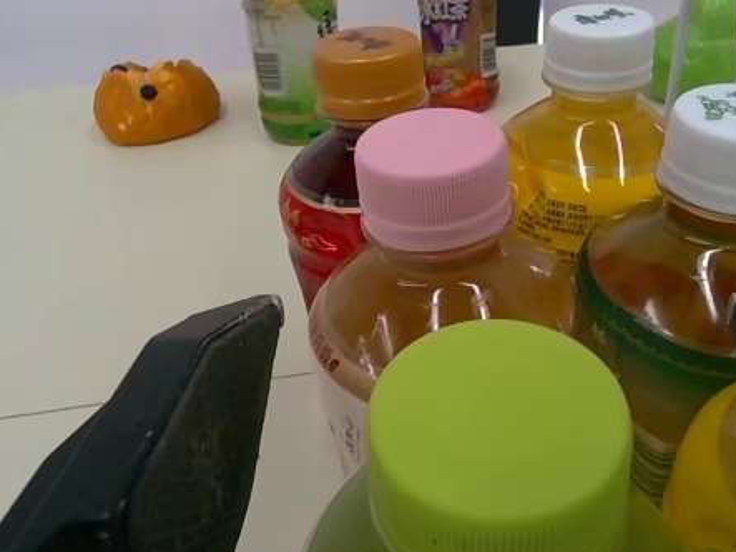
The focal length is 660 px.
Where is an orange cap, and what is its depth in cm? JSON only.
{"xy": [368, 69], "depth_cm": 16.7}
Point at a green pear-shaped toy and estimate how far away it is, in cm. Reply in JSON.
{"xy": [713, 52], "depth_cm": 47.8}
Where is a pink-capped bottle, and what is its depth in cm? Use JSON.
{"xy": [444, 260], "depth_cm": 13.2}
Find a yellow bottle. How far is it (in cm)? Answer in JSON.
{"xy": [585, 145], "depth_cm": 18.7}
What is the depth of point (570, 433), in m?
0.071
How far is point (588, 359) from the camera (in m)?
0.079
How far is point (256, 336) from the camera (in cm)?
9.1
